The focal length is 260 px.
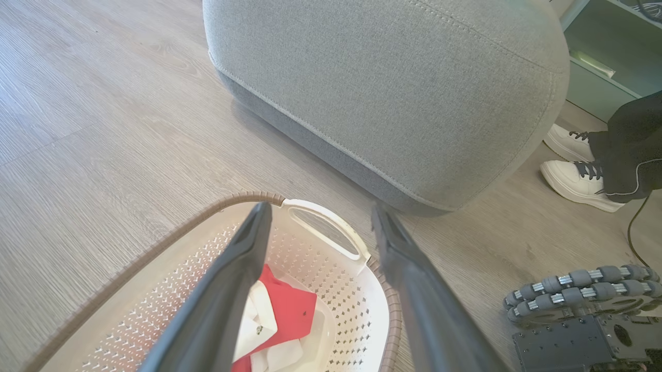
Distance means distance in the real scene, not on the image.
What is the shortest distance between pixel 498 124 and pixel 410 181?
0.139m

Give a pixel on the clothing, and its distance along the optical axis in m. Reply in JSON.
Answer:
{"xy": [289, 316], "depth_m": 0.291}

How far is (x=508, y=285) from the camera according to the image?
0.501m

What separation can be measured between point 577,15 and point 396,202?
4.938 ft

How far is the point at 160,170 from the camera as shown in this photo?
44.4 centimetres

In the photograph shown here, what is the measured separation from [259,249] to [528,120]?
33.8 cm

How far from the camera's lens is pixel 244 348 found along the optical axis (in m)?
0.241

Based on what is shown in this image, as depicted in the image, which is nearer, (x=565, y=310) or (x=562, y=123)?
(x=565, y=310)

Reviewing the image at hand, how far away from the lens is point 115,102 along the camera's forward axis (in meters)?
0.508

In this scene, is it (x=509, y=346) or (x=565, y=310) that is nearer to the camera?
(x=565, y=310)

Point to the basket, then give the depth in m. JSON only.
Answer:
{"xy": [330, 222], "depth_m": 0.276}

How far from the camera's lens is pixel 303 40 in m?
0.350

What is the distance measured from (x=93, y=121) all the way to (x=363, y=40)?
0.524 meters

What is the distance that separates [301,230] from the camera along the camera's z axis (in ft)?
0.999

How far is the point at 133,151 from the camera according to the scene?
45.1 cm

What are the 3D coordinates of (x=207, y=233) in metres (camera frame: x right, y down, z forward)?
(-0.133, 0.051, 0.273)

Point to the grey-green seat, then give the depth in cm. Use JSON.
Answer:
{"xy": [387, 93], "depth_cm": 32.8}

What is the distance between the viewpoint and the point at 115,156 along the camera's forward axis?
43.5 cm

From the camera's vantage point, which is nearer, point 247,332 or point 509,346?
point 247,332

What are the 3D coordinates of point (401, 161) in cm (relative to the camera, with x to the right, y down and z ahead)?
(10.4, -3.7, 37.7)
